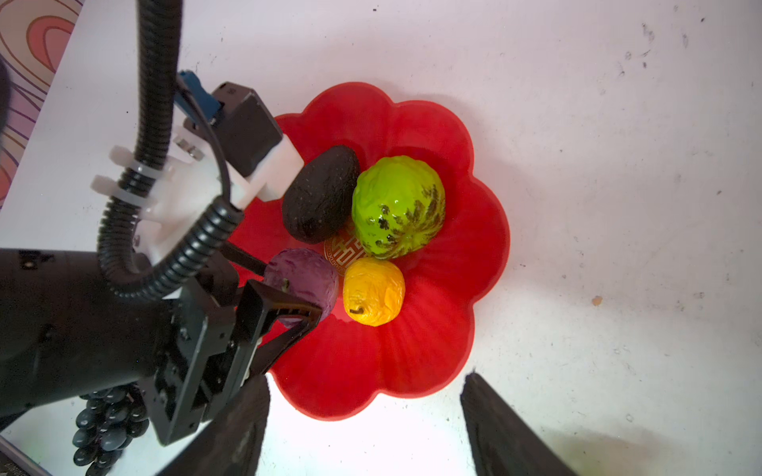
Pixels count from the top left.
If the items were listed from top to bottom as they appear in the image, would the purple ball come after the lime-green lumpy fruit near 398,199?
Yes
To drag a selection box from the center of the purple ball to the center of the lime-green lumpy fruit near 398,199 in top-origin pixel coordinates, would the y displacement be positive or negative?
Negative
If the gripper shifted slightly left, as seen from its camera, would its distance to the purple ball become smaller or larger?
Smaller
